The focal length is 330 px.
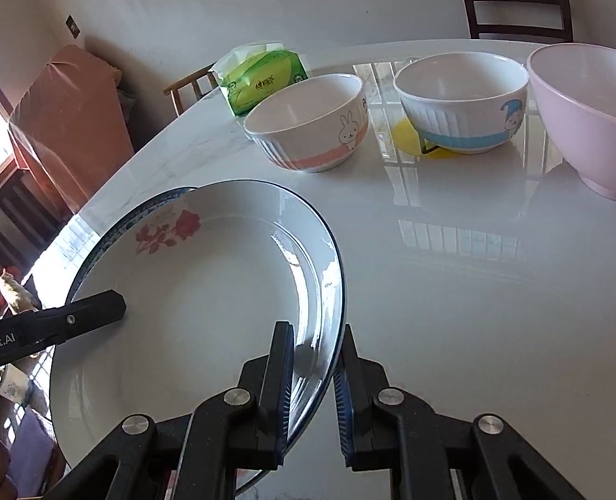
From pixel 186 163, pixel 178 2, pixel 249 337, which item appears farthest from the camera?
pixel 178 2

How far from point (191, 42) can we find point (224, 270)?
5.563 feet

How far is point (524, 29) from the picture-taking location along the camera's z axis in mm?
653

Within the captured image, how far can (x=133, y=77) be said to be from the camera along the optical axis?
5.872 feet

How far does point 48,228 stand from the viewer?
6.702ft

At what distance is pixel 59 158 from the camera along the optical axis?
1.584 meters

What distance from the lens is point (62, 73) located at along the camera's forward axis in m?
1.535

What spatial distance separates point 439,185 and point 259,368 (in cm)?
19.5

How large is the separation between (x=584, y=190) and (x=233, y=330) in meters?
0.245

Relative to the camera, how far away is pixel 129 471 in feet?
0.159

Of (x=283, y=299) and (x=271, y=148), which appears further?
(x=271, y=148)

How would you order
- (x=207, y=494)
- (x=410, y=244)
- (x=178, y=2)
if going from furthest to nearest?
(x=178, y=2) > (x=410, y=244) > (x=207, y=494)

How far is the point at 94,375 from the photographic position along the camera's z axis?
143 millimetres

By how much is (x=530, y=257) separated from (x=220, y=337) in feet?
0.572

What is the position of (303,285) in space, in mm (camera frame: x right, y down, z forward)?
(-2, 15, 142)

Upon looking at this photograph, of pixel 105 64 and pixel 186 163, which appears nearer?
pixel 186 163

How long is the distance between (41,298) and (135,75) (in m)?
2.005

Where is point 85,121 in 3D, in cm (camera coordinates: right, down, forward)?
(-140.8, -81.2, 164.0)

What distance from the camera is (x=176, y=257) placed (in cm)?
18.1

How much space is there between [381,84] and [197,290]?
1.174 ft

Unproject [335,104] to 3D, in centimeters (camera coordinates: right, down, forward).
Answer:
(2.6, -14.0, 29.5)

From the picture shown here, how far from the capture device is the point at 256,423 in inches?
2.79

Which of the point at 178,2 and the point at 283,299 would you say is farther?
the point at 178,2
